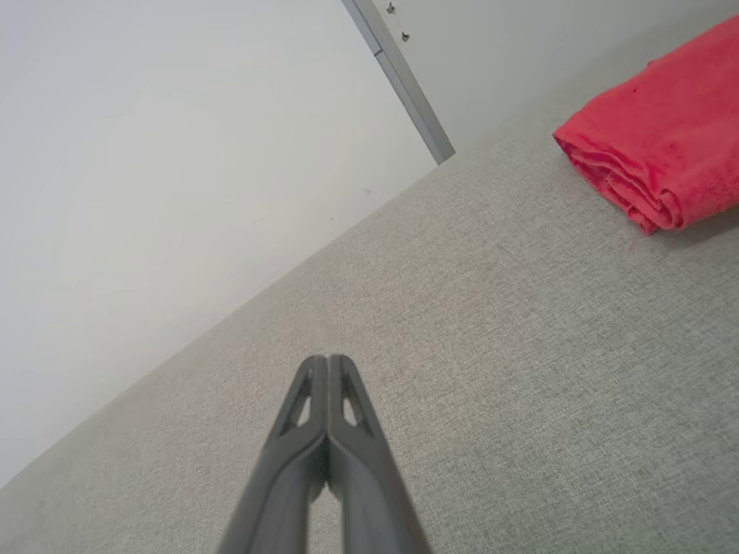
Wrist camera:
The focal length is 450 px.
The image puts the garment at pixel (729,138) at a depth of 8.0 inches.
The surface at (526,127) has a depth from the camera of 15.2 inches.
Given the surface at (453,424) and the surface at (123,528), the farther one from the lens is the surface at (123,528).
From the lens, the surface at (643,80) is about 10.4 inches away.
